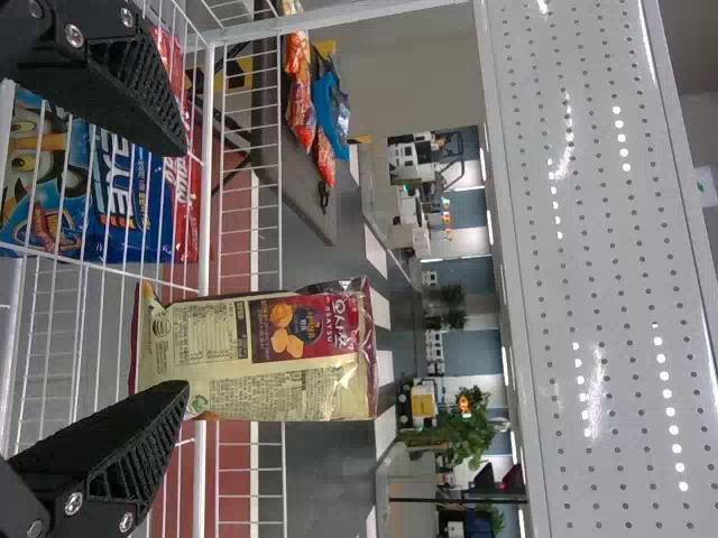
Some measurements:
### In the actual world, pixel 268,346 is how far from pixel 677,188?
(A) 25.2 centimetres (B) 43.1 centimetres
(B) 43.1 centimetres

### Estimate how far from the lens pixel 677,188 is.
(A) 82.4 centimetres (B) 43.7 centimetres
(B) 43.7 centimetres

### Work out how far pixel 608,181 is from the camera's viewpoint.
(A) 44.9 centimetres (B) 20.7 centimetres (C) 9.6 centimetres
(A) 44.9 centimetres

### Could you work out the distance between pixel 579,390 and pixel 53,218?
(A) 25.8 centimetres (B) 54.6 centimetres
(B) 54.6 centimetres

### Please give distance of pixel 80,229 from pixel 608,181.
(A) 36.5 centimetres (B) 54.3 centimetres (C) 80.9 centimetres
(B) 54.3 centimetres

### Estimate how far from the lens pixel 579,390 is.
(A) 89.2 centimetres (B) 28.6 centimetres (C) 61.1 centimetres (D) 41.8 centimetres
(D) 41.8 centimetres

